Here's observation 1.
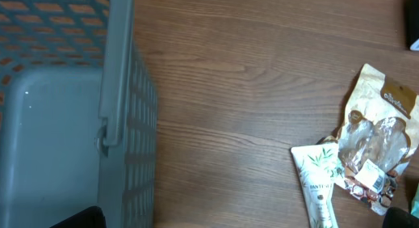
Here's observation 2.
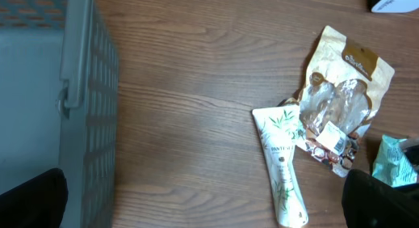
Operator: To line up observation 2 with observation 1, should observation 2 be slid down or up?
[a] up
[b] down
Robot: [b]
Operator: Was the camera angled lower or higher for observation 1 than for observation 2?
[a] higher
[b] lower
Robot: [a]
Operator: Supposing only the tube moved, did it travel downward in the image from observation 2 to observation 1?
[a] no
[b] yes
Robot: [b]
